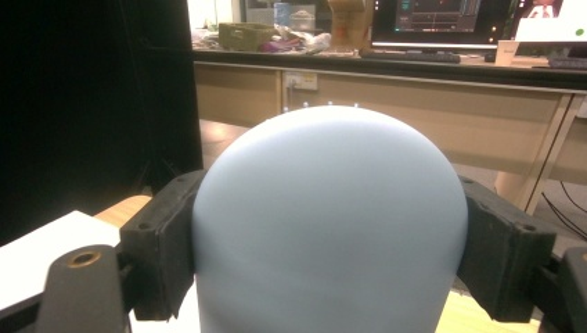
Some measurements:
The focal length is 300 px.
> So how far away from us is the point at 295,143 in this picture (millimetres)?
72
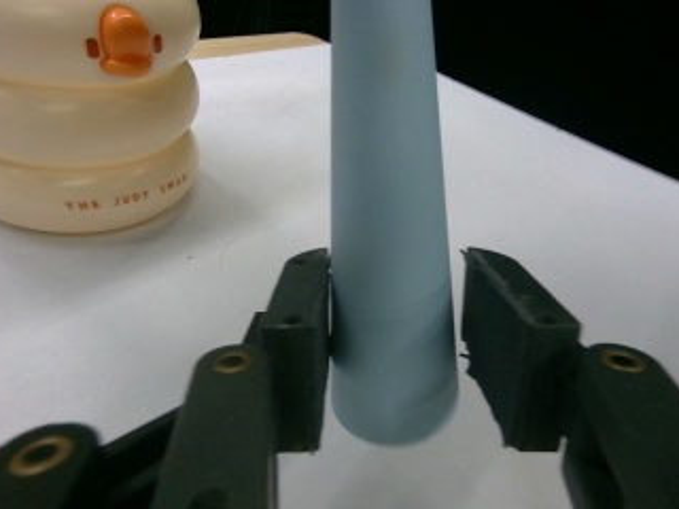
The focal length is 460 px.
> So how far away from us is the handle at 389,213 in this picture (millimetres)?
90
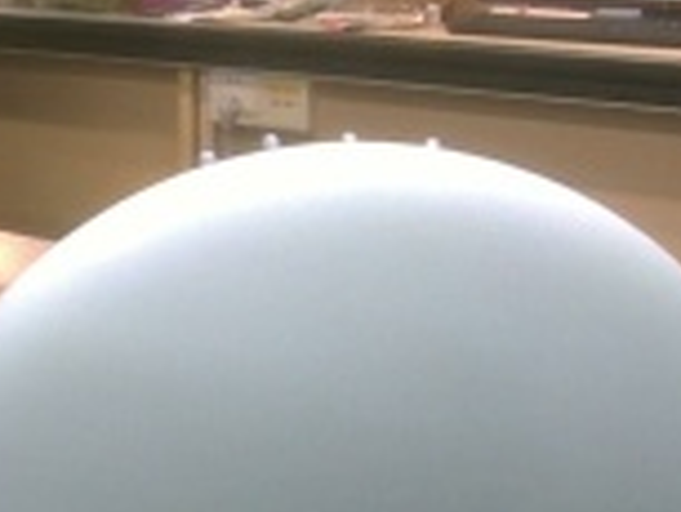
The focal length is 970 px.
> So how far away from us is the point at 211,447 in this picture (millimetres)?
69
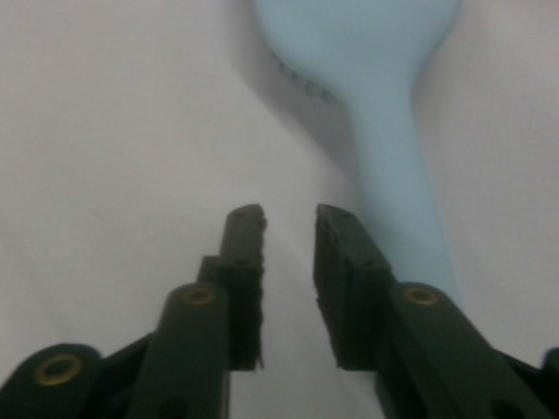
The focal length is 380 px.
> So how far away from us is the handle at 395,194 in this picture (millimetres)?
131
